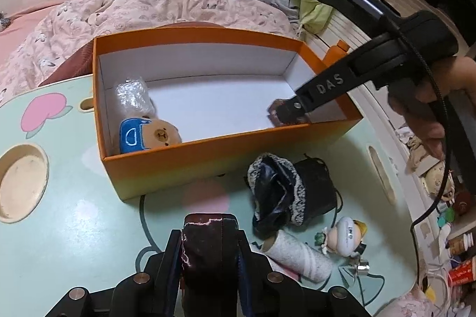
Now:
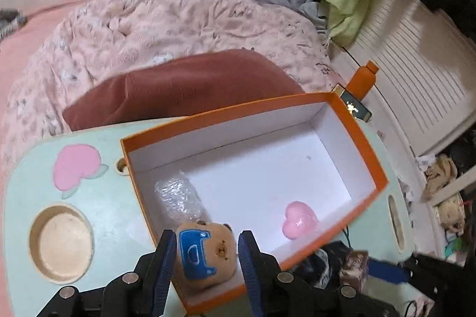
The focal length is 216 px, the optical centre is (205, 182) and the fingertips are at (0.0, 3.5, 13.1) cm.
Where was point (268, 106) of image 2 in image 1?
[237, 38]
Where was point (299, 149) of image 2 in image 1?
[268, 90]
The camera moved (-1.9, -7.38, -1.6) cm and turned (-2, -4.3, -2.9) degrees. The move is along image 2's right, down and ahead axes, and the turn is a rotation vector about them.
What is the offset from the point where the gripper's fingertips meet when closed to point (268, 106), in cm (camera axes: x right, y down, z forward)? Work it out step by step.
Same point in image 1: (237, 38)
Lens distortion: too large to triangulate
Estimated depth ≈ 19.2 cm
Right of the camera ≈ 6.0 cm
Down from the camera ≈ -7.3 cm
From the fingertips = (right, down, depth) − fingertips = (6.0, -7.3, 19.2) − (0.0, 3.5, 13.1) = (6.0, -10.8, 6.1) cm
Is that point where the fingertips would close? no
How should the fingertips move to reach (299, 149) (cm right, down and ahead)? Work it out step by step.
Same point in image 1: (268, 90)
Lens distortion: too large to triangulate
Estimated depth ≈ 24.8 cm
Right of the camera ≈ 11.6 cm
Down from the camera ≈ -4.1 cm
From the fingertips = (right, down, depth) − fingertips = (11.6, -4.1, 24.8) − (0.0, 3.5, 13.1) = (11.6, -7.6, 11.7) cm
Is that point where the fingertips would close? no
